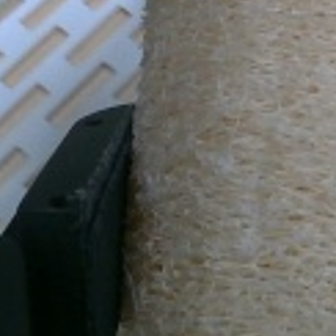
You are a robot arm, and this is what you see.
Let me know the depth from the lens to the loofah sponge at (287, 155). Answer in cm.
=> 6.1 cm.
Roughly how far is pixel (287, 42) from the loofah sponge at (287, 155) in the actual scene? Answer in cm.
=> 1.2 cm.
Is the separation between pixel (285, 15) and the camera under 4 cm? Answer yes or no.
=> No.
